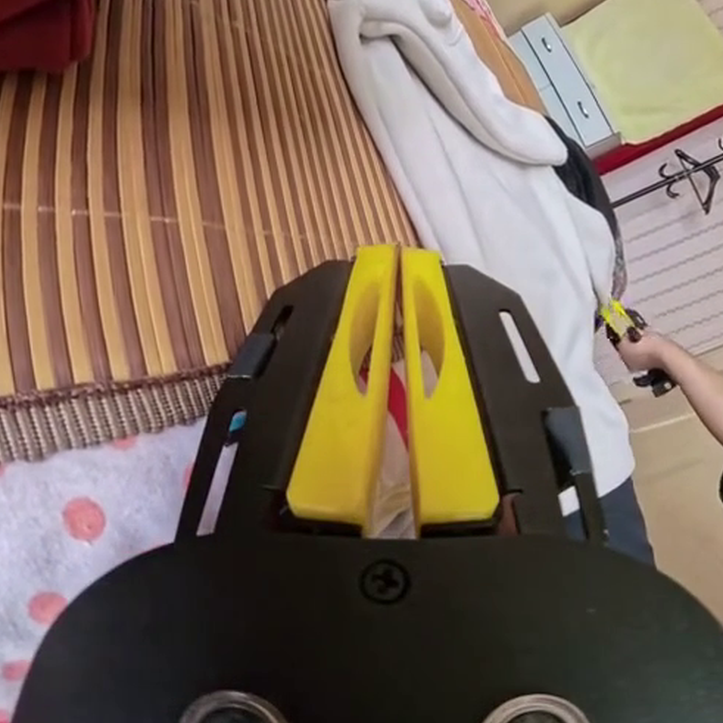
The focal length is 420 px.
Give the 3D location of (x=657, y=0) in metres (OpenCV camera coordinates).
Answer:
(1.622, -1.860, 1.290)

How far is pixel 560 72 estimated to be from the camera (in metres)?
1.674

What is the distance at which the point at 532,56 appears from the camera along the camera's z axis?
1.714 meters

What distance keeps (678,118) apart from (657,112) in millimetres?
120

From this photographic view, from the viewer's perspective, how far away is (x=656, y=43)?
1.406 m

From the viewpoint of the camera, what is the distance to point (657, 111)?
1551mm

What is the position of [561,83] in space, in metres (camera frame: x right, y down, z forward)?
(1.063, -1.425, 1.689)

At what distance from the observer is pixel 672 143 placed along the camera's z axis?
1.731 meters

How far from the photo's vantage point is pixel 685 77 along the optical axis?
54.83 inches

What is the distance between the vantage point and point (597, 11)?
150.9 centimetres

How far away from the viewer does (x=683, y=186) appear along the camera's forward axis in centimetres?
174.0

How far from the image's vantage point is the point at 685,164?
1694 mm

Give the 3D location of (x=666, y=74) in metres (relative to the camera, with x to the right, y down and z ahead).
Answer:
(1.621, -1.422, 1.445)
